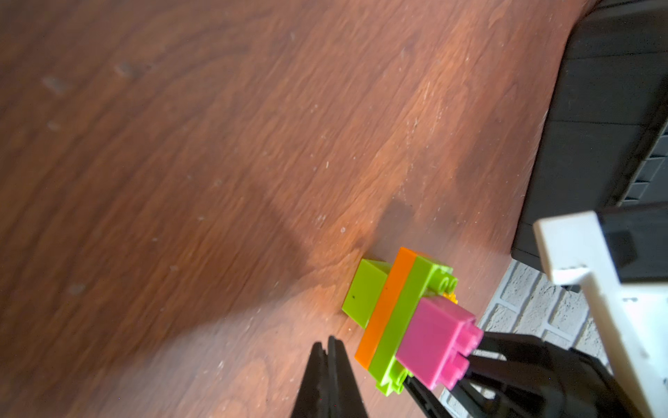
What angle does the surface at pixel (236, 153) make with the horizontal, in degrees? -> 0°
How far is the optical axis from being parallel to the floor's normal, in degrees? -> 46°
